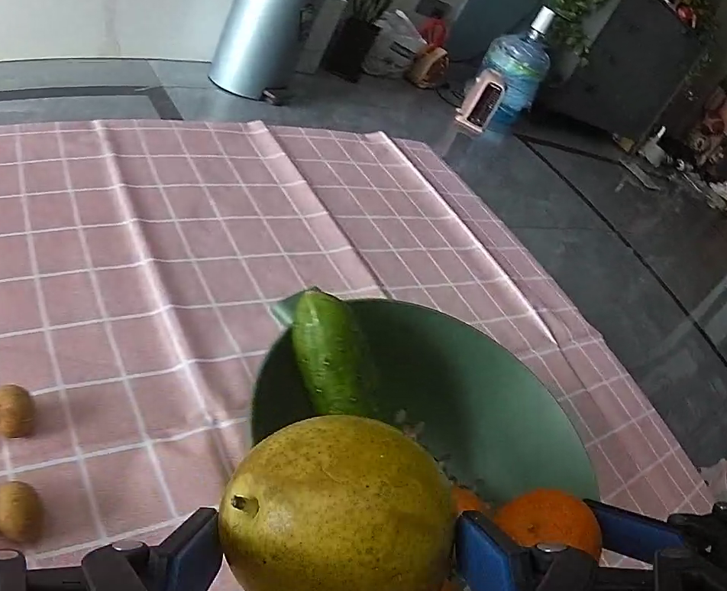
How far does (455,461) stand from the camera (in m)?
0.35

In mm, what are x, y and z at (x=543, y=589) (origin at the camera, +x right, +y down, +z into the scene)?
(29, 45, 78)

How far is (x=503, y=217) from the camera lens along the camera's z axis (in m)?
1.71

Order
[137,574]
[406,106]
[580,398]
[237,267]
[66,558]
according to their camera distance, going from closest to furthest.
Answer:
[137,574]
[66,558]
[237,267]
[580,398]
[406,106]

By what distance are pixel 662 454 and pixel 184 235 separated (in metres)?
0.47

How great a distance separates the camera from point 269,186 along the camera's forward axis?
50.6 cm

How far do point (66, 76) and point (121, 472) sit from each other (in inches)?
56.47

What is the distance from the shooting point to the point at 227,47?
1.51 meters

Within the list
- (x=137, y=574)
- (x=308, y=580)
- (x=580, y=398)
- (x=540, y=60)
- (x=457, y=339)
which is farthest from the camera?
(x=540, y=60)

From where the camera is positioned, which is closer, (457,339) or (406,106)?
(457,339)

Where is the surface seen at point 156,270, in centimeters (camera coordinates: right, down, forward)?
(-13.9, -2.0, 36.9)

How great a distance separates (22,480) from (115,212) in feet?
0.75

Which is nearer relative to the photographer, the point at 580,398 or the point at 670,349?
the point at 580,398

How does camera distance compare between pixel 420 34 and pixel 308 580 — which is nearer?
pixel 308 580

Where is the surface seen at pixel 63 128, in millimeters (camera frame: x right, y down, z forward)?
(-266, -160, 450)

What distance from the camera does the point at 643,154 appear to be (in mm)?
3518

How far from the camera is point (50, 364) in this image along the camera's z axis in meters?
0.29

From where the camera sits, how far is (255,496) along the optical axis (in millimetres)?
117

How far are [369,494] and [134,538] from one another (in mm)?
182

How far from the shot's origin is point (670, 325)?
5.897ft

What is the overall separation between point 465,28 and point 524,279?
2.23 m

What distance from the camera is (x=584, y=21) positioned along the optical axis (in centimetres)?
240.1

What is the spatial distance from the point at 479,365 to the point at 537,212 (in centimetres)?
164.3
